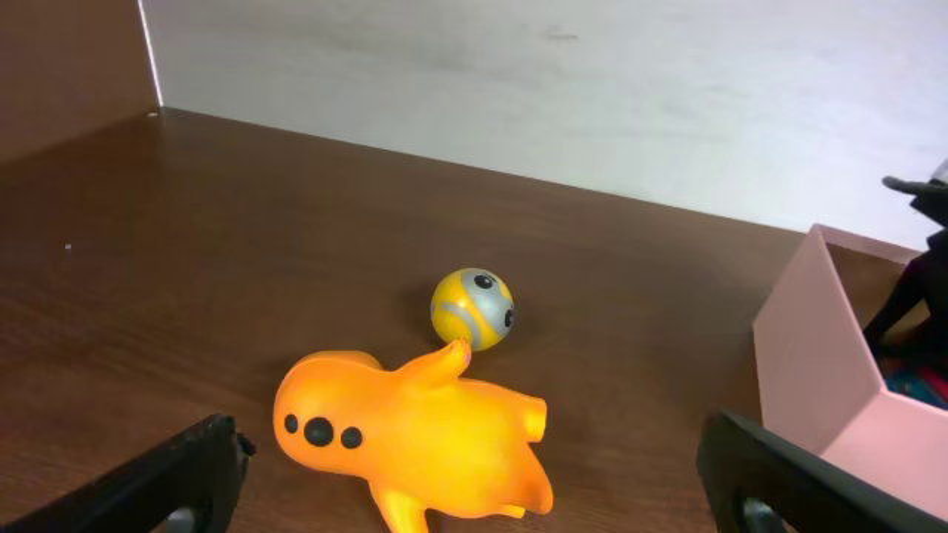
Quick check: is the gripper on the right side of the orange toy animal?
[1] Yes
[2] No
1
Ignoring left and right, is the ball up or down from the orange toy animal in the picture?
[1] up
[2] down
1
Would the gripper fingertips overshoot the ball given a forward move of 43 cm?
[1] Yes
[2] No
1
